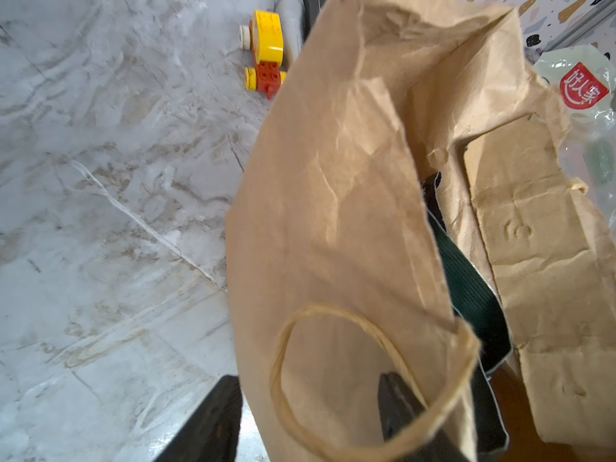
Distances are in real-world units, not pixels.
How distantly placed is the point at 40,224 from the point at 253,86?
29.1 cm

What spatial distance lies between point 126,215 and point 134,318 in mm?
110

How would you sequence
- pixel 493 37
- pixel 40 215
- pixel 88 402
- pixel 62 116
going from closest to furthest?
1. pixel 493 37
2. pixel 88 402
3. pixel 40 215
4. pixel 62 116

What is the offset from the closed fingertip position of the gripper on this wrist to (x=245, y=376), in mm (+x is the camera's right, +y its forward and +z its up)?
(-55, 125, -64)

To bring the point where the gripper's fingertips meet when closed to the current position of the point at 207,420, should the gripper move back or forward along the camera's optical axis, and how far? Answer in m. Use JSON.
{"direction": "back", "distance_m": 0.026}

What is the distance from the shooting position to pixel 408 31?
0.098 meters

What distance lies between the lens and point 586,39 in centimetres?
63.6

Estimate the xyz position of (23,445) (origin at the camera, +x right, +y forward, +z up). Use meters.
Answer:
(-0.265, 0.238, -0.187)

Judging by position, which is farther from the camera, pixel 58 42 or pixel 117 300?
pixel 58 42

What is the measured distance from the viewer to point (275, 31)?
1.119 feet

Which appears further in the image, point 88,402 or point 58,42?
point 58,42

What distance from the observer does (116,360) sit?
273 millimetres

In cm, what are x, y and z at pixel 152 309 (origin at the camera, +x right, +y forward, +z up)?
(-17.5, 29.2, -8.3)

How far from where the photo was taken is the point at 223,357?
303 millimetres

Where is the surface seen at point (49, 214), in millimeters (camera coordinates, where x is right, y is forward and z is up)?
(-277, 282, 17)

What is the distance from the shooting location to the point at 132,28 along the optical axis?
351 millimetres

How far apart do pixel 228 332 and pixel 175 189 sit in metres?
0.178

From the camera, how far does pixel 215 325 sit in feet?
1.010

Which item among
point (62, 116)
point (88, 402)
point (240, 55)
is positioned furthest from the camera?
point (240, 55)

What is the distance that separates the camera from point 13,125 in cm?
28.9

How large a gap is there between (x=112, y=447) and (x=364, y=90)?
14.55 inches

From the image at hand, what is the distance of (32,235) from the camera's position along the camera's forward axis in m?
0.274

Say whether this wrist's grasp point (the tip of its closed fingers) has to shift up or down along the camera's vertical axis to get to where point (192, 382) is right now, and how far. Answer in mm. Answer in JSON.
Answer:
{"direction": "down", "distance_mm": 107}

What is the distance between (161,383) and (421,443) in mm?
309

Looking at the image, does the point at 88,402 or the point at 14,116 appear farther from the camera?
the point at 14,116

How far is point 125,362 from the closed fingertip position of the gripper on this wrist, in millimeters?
278

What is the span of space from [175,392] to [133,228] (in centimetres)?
18.0
